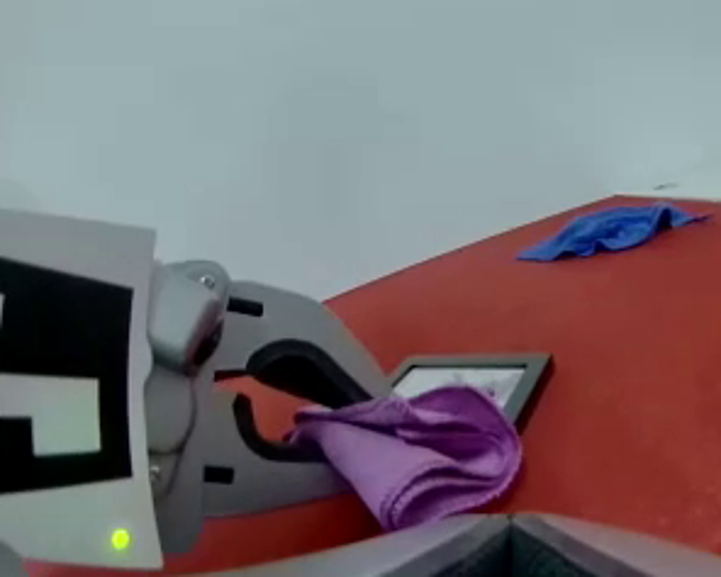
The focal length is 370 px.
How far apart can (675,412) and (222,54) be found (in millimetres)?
993

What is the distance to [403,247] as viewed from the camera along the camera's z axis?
85.1 cm

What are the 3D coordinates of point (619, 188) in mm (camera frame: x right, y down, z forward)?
(633, -280, 767)

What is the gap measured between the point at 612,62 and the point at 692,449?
974 mm

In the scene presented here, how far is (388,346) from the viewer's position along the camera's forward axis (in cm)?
45.9

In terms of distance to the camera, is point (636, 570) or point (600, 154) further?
point (600, 154)

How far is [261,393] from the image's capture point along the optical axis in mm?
489

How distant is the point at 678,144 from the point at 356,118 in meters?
0.837

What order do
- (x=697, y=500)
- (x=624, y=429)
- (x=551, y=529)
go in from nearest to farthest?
(x=551, y=529)
(x=697, y=500)
(x=624, y=429)

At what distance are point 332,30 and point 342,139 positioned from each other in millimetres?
243

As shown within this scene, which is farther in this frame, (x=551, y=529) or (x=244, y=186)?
(x=244, y=186)

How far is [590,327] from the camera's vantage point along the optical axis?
289 mm

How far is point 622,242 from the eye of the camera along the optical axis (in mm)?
442

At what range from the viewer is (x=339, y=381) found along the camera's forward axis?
7.06 inches

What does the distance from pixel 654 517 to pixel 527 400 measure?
0.119 meters

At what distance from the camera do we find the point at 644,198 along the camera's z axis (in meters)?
0.649

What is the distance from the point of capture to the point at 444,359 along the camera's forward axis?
332 mm

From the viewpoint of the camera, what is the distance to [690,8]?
0.626 metres

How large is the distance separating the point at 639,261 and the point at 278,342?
0.433 m

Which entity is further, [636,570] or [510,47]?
[510,47]

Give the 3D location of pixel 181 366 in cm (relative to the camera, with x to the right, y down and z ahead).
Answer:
(-6.0, 2.4, 12.3)

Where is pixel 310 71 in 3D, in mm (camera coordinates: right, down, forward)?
(-129, -459, 781)

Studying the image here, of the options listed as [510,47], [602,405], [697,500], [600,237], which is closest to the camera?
[697,500]
